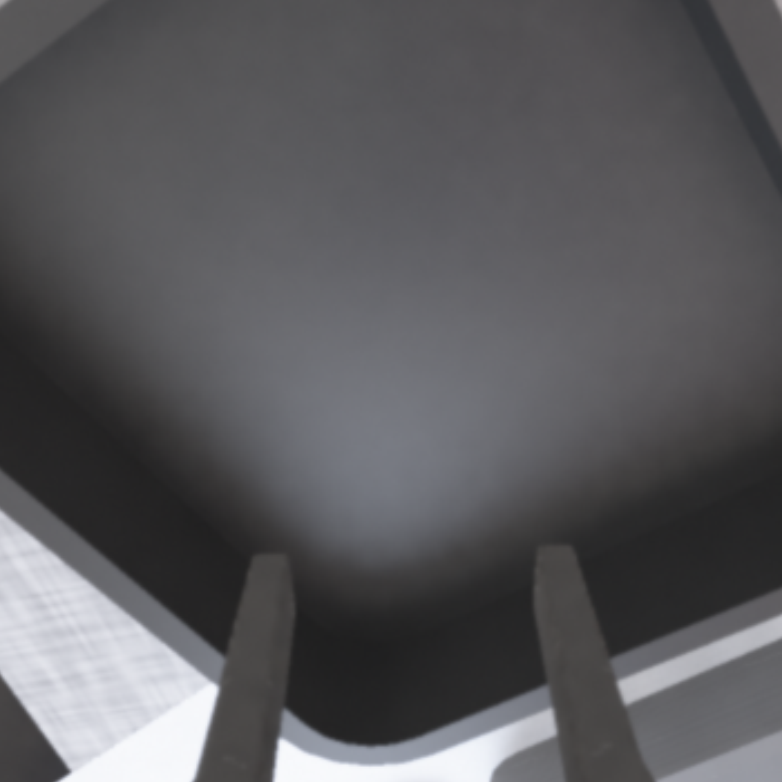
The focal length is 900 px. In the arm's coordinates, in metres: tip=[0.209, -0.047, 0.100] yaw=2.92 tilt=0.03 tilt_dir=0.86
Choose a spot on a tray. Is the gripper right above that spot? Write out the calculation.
Tray: at (398, 249)
Where the gripper would land: (411, 332)
Gap right in the image ≈ -0.002 m
Gap up in the image ≈ 0.017 m
Image right, in the arm's axes = (cos(yaw), sin(yaw)) = (cos(2.92), sin(2.92)) = (-0.976, 0.220)
Image up, in the arm's axes = (-sin(yaw), cos(yaw)) = (-0.220, -0.976)
Move = gap right * image right + gap up * image up = -0.002 * (-0.976, 0.220) + 0.017 * (-0.220, -0.976) = (-0.002, -0.017) m
Target = tip + move = (0.209, -0.047) + (-0.002, -0.017) = (0.207, -0.064) m
Length of the move = sqrt((-0.002)^2 + (-0.017)^2) = 0.017 m
Lined up (within 0.02 m)? 0.017 < 0.02, so yes
